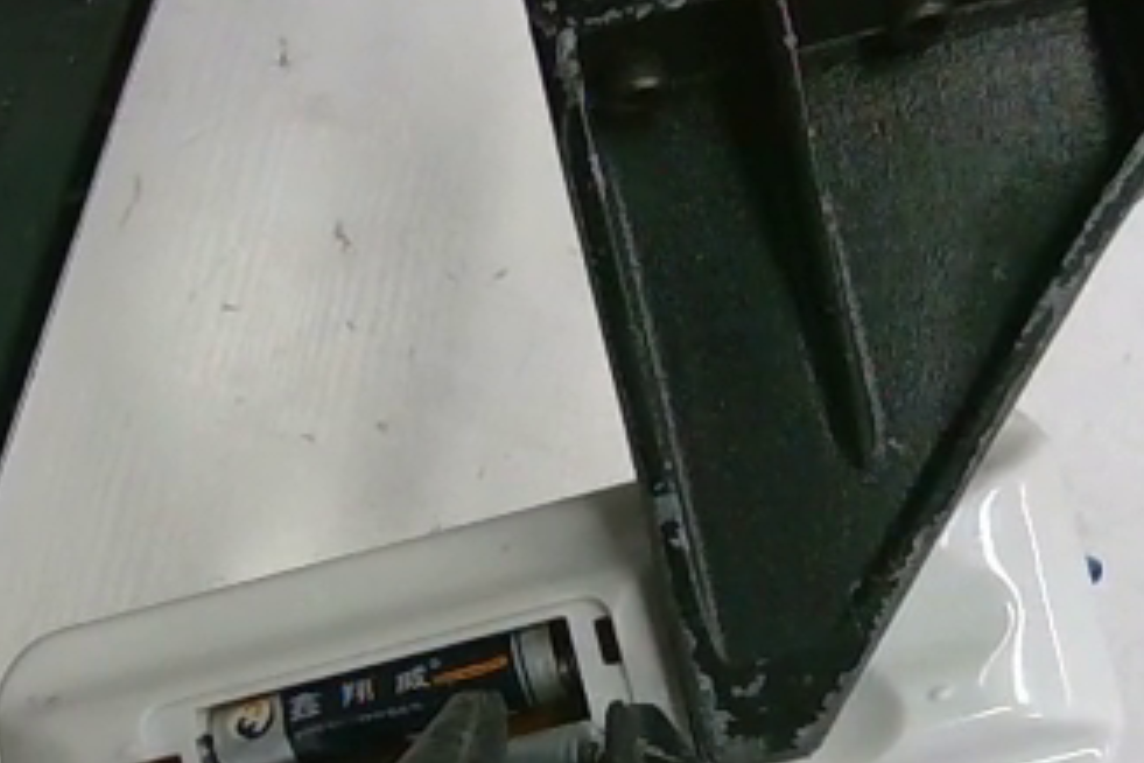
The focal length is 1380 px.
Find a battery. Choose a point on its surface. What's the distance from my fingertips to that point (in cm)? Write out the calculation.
Where the fingertips would meet: pixel (549, 736), depth ≈ 14.9 cm
Battery: pixel (355, 715), depth ≈ 15.9 cm
Ahead = object depth − fingertip depth = 15.9 − 14.9 = 1.0 cm
Right of the fingertips ≈ -2.3 cm
Down from the fingertips ≈ -0.1 cm
Straight-line distance = √(ahead² + right² + down²) = √(1.0² + (-2.3)² + (-0.1)²) = 2.5 cm
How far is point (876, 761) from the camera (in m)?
0.15
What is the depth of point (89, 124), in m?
0.36
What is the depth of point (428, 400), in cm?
39.3
